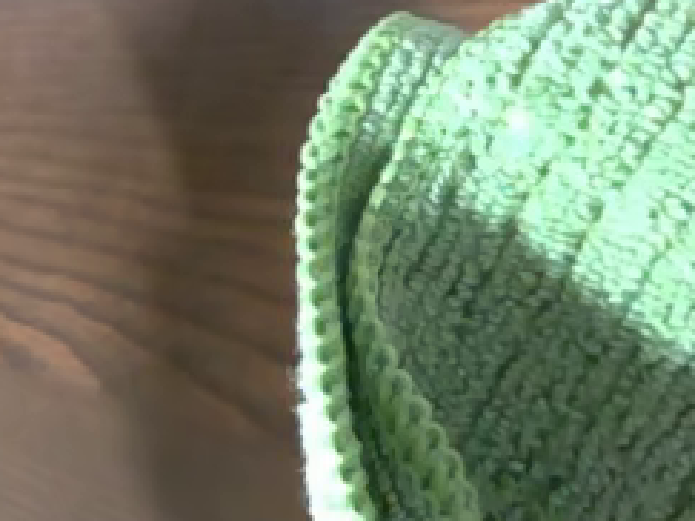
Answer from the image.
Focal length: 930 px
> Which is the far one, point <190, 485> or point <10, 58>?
point <10, 58>
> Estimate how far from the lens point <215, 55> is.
roughly 32 cm
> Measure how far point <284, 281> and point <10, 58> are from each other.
roughly 19 cm
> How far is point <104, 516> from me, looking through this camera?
roughly 31 cm
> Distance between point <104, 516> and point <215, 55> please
roughly 16 cm
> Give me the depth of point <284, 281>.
roughly 28 cm
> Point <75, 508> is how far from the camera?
roughly 32 cm
